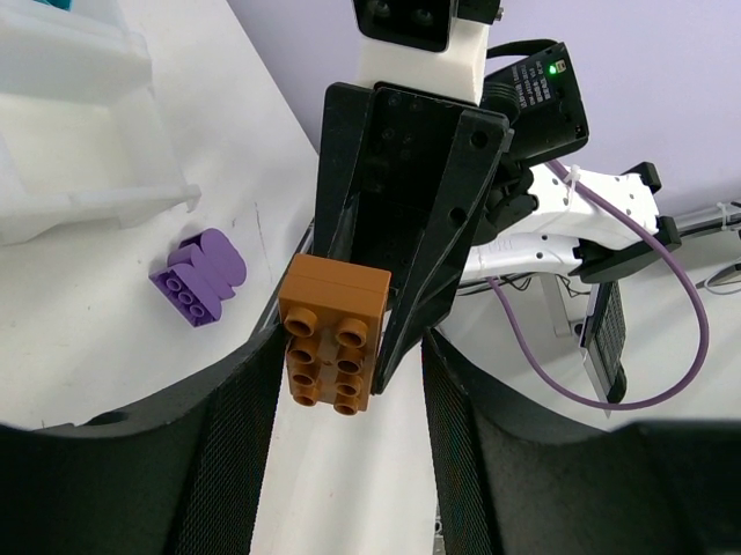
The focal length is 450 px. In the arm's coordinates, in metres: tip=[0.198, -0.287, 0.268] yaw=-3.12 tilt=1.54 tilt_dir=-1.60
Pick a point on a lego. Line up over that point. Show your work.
Lego: pixel (337, 335)
Going straight down, the gripper lands at: (351, 334)
Error right in the picture ≈ -0.010 m
Error up in the picture ≈ -0.006 m
Picture right, in the arm's axes = (cos(yaw), sin(yaw)) = (cos(-3.12), sin(-3.12)) = (-1.000, -0.022)
Picture up, in the arm's axes = (-sin(yaw), cos(yaw)) = (0.022, -1.000)
Move = error right * picture right + error up * picture up = -0.010 * (-1.000, -0.022) + (-0.006) * (0.022, -1.000) = (0.010, 0.006) m
Goal = tip + move = (0.198, -0.287) + (0.010, 0.006) = (0.208, -0.281) m
Distance to move = sqrt(0.010^2 + 0.006^2) = 0.012 m
Lined up before the move (within 0.02 m)? 0.012 < 0.02, so yes
